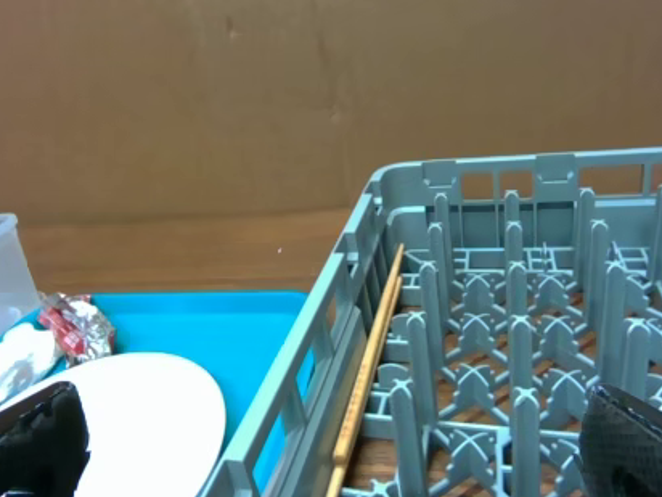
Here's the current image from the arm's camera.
Sideways adjustment for the wooden stick at (x=368, y=359)? Measure in inches.
From here, 0.9 inches right.

